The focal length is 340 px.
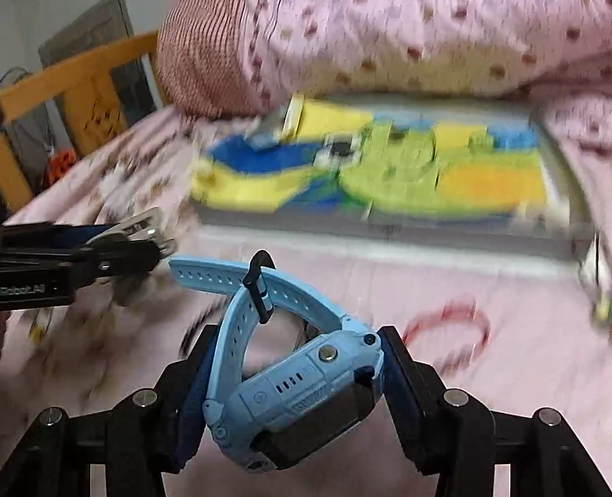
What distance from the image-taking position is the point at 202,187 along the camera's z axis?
307 mm

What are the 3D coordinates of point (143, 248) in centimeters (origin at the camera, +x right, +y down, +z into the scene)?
(-8.8, 0.0, 16.7)

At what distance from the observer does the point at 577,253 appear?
0.601 ft

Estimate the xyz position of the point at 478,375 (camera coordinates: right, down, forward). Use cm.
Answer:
(9.3, 6.9, 15.5)

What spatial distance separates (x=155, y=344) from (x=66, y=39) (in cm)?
201.2

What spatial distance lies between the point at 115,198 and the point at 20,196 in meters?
0.22

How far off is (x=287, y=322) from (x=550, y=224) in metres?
0.19

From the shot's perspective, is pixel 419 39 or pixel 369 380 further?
pixel 419 39

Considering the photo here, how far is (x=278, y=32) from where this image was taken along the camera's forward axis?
15.40 inches

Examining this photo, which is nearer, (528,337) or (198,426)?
(198,426)

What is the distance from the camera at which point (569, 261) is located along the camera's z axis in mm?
190

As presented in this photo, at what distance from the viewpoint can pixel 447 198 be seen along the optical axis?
0.28m

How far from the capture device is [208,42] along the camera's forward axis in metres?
0.44

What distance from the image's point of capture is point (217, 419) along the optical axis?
0.267 ft

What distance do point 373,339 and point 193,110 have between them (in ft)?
1.87

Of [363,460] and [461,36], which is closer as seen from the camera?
[363,460]

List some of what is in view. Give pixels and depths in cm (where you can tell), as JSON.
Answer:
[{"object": "blue watch", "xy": [299, 385], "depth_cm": 8.3}, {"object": "bed", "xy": [605, 413]}]

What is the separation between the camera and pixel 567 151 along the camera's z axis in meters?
0.30
